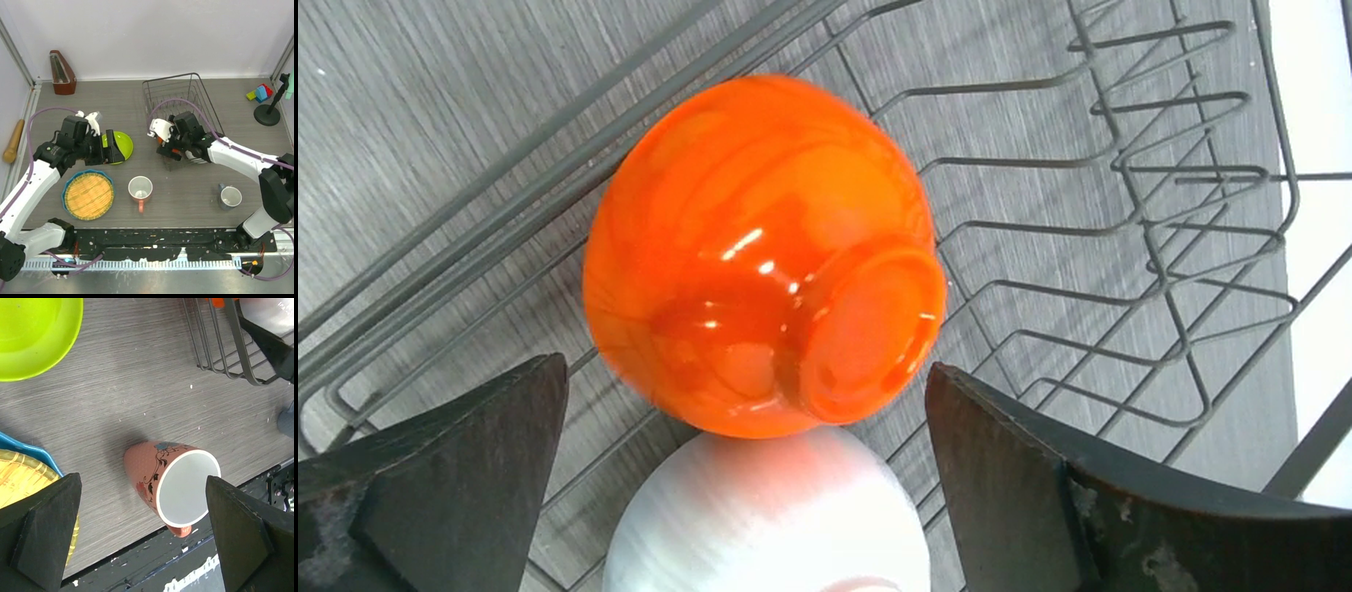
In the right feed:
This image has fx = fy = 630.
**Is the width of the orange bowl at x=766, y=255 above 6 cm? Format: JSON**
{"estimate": true}

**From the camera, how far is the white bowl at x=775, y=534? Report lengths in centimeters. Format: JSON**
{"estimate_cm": 18.3}

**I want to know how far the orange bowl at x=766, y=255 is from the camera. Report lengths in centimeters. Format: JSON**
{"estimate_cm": 15.0}

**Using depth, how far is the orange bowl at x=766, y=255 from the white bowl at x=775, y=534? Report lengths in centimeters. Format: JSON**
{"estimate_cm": 8.5}

